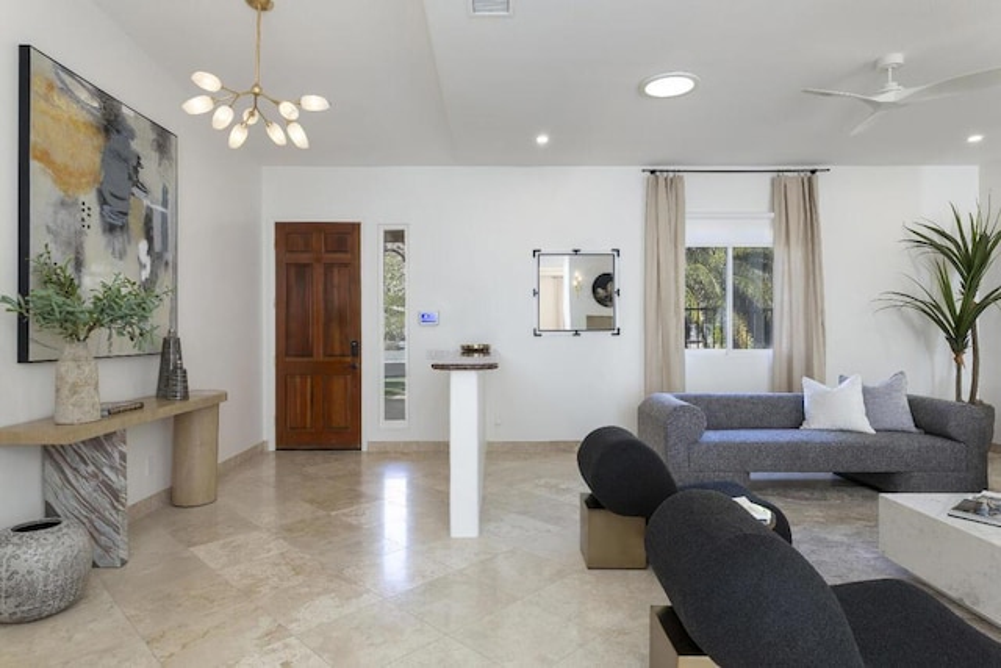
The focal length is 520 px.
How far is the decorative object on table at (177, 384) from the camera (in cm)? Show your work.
Edges: (177, 364), (177, 401)
Actual size ~ 24.6 cm
Size in pixels = 401 - 364 = 37 px
Distance = focal length * actual size / size in pixels = 520 * 24.6 / 37 = 345.7 cm
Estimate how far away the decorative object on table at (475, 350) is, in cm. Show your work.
Edges: (459, 349), (491, 349)
Actual size ~ 28.4 cm
Size in pixels = 491 - 459 = 32 px
Distance = focal length * actual size / size in pixels = 520 * 28.4 / 32 = 461.5 cm
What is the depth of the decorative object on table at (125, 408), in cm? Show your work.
Edges: (100, 411), (144, 405)
Actual size ~ 25.2 cm
Size in pixels = sqrt((144 - 100)**2 + (411 - 405)**2) = 44 px
Distance = focal length * actual size / size in pixels = 520 * 25.2 / 44 = 297.8 cm
